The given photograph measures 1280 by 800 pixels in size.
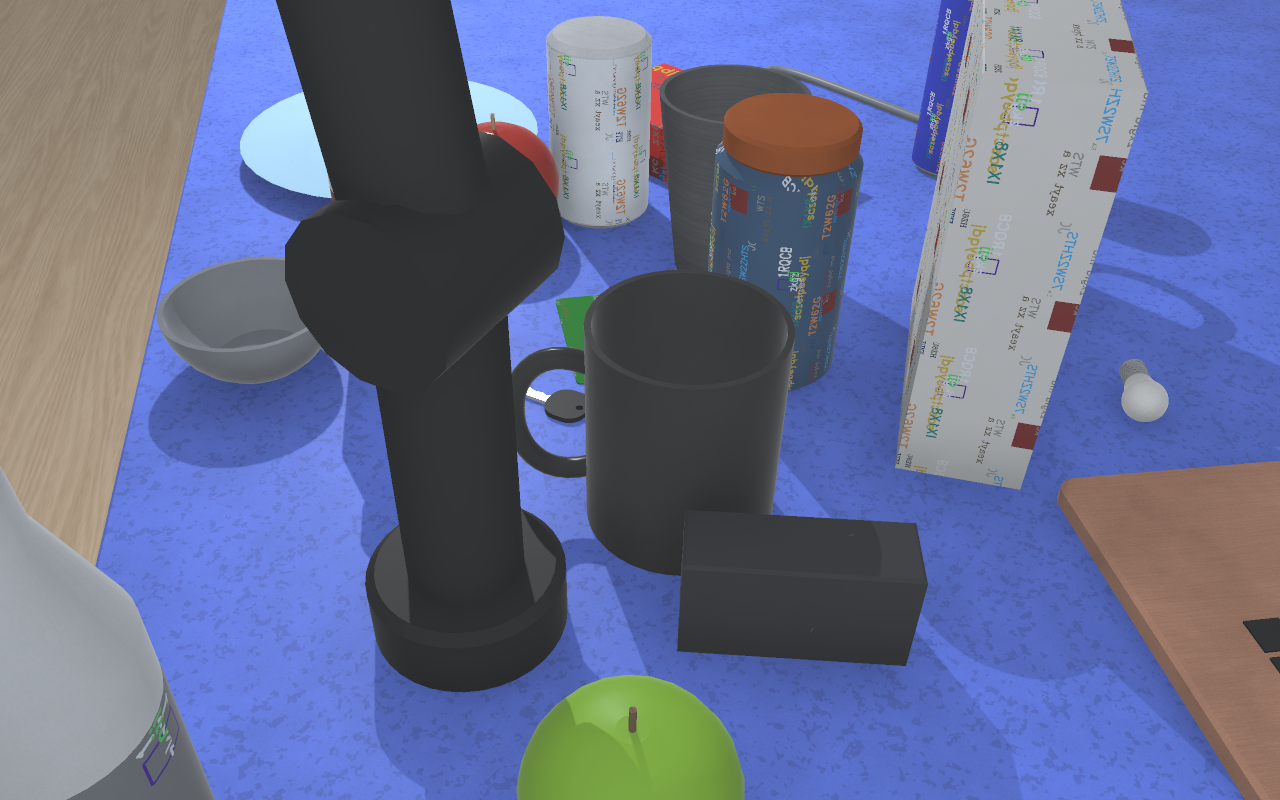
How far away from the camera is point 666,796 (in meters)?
0.327

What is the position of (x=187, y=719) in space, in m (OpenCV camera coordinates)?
(-0.175, 0.124, 0.419)

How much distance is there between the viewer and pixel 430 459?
374mm

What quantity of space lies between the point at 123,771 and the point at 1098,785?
333 millimetres

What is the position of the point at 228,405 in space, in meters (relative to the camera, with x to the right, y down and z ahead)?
(-0.217, 0.003, 0.571)

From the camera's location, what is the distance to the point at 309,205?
743 millimetres

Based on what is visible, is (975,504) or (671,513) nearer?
(671,513)

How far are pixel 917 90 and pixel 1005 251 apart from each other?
51.3cm

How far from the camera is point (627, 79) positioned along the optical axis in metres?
0.663

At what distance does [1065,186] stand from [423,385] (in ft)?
0.884

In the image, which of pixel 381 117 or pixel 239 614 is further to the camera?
pixel 239 614

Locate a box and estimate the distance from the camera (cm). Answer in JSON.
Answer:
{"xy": [1014, 229], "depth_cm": 45.0}

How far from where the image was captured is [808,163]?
50.1 cm

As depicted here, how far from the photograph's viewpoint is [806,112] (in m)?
0.529

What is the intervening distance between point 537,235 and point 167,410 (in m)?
0.311

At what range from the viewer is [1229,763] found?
1.332 ft

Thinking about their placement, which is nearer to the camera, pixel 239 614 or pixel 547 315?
pixel 239 614

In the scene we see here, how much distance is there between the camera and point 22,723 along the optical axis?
0.250m

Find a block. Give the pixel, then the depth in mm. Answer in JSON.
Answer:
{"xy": [800, 587], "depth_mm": 419}
